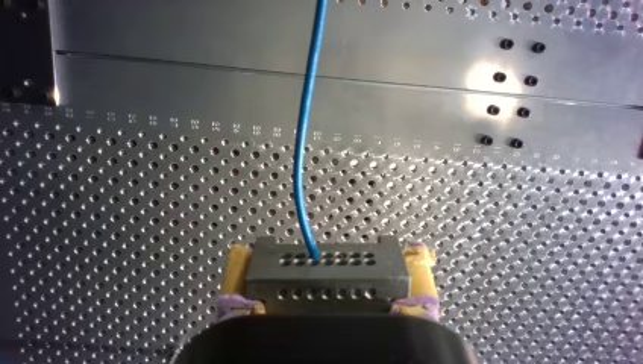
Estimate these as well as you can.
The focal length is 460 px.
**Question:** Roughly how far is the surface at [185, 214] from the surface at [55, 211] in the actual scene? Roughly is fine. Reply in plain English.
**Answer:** The distance is about 13 cm.

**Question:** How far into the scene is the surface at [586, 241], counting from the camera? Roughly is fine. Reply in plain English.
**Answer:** That's 50 cm.

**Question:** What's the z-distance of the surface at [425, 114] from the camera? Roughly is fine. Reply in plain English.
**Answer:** 45 cm or so.

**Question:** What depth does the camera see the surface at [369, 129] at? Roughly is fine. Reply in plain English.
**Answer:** Approximately 46 cm.

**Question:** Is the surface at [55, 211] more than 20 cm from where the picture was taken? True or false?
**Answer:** true

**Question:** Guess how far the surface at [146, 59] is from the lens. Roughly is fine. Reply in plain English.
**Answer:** That's 44 cm.

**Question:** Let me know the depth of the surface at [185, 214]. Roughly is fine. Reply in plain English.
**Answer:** The camera is 48 cm from the surface at [185, 214].

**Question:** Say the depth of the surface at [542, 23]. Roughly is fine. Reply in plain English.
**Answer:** Approximately 43 cm.

